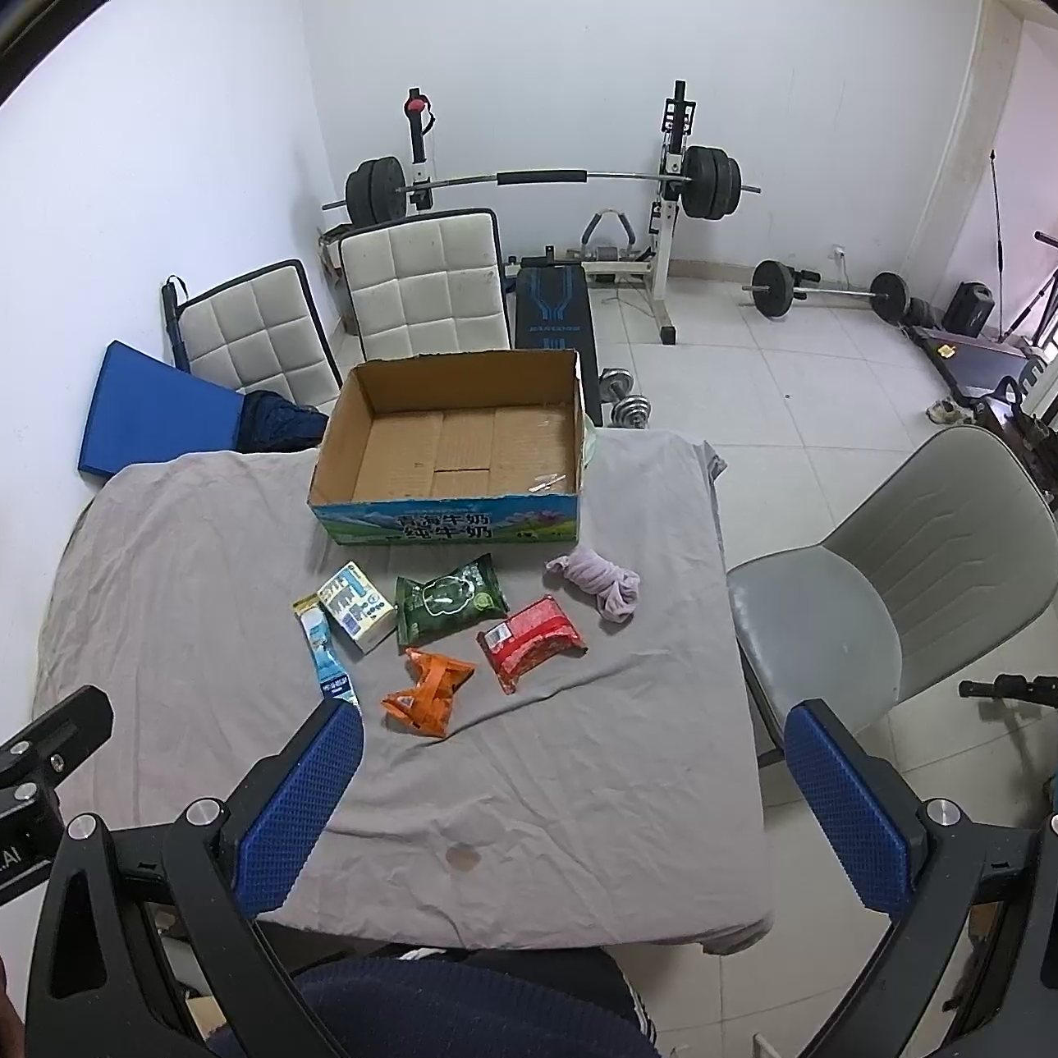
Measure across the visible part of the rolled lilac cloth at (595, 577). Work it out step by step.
True size ≈ 11.0 cm
Endpoints: (565, 554), (636, 608)
Size in pixels = √((636 − 565)² + (608 − 554)²) = 89 px
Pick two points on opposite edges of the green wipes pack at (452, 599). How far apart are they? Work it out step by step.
True size ≈ 13.2 cm
Endpoints: (396, 615), (500, 587)
Size in pixels = √((500 − 396)² + (615 − 587)²) = 108 px
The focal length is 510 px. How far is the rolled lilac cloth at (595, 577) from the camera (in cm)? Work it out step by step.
Distance = focal length × true size / size in pixels = 510 × 11.0 / 89 = 63.0 cm
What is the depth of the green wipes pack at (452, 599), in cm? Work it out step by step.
Distance = focal length × true size / size in pixels = 510 × 13.2 / 108 = 62.3 cm
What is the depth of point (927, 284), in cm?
207.8
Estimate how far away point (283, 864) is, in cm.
7.7
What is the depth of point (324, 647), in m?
0.56
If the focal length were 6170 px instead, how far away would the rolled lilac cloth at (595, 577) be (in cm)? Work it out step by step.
Distance = focal length × true size / size in pixels = 6170 × 11.0 / 89 = 762.6 cm
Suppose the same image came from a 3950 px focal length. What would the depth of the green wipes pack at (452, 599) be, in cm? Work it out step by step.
Distance = focal length × true size / size in pixels = 3950 × 13.2 / 108 = 482.8 cm
